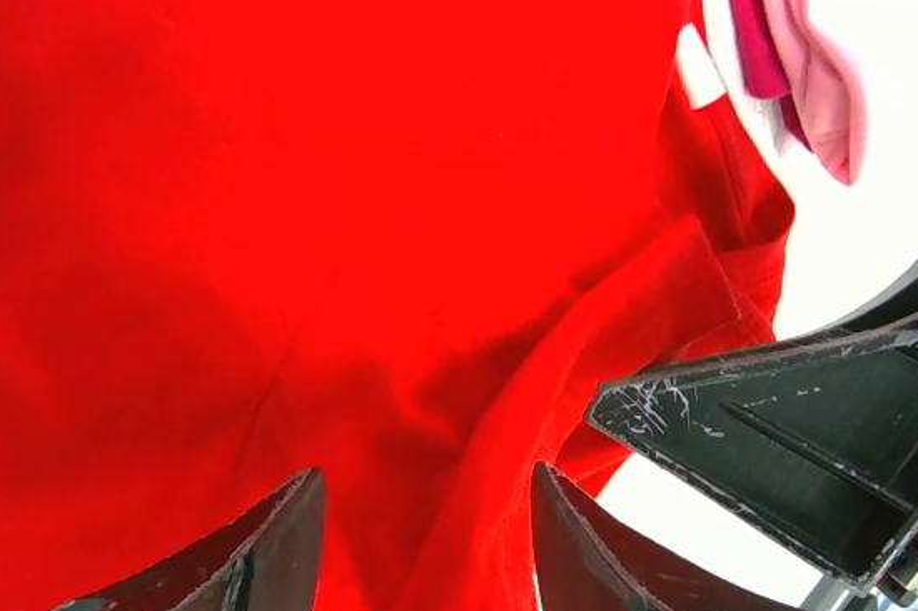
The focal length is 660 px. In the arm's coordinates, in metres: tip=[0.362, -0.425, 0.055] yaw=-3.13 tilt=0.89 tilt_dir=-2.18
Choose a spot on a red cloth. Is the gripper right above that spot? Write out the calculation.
Red cloth: at (219, 246)
Where the gripper would land: (363, 453)
Offset right in the picture ≈ -0.035 m
Offset up in the picture ≈ 0.052 m
Picture right, in the arm's axes = (cos(yaw), sin(yaw)) = (cos(-3.13), sin(-3.13)) = (-1.000, -0.012)
Picture up, in the arm's axes = (-sin(yaw), cos(yaw)) = (0.012, -1.000)
Move = offset right × picture right + offset up × picture up = -0.035 × (-1.000, -0.012) + 0.052 × (0.012, -1.000) = (0.036, -0.052) m
Target = tip + move = (0.362, -0.425) + (0.036, -0.052) = (0.398, -0.477) m
Distance to move = √(0.036² + (-0.052)²) = 0.063 m
Lined up (within 0.02 m)? 0.063 ≥ 0.02, so no
